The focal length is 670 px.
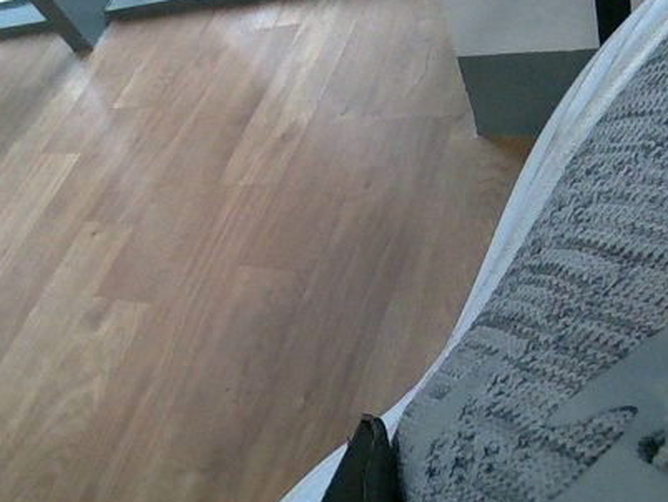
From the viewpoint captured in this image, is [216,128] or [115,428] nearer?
[115,428]

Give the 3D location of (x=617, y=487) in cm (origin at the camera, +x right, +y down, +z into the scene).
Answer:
(2.8, 2.4, 6.5)

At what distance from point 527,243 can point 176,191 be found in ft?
3.154

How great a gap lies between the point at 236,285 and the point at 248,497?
28.2cm

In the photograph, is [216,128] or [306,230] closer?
[306,230]

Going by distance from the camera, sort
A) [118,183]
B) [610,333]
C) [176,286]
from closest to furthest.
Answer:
[610,333] < [176,286] < [118,183]

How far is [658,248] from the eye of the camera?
0.081 m

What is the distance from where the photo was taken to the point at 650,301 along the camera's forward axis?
0.077 meters

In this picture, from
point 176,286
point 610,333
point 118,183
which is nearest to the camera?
point 610,333

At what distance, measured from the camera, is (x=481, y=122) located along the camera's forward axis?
78.6 cm

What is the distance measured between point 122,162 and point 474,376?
112.6 cm

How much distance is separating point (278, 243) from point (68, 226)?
42.3 centimetres

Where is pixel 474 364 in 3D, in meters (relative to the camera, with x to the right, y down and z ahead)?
(0.019, 0.016, 0.091)

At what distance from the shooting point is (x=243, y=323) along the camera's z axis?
31.86 inches

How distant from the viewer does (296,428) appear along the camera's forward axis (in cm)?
69.2

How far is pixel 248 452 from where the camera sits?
2.292ft

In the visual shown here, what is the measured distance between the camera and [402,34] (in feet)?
3.362

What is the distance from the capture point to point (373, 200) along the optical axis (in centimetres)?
84.6

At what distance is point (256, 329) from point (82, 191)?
0.516 metres

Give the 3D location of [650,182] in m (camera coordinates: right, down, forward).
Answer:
(0.043, -0.009, 0.090)

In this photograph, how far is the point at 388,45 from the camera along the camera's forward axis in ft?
3.354

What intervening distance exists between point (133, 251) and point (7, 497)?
14.62 inches

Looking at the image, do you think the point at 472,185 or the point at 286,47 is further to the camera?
the point at 286,47
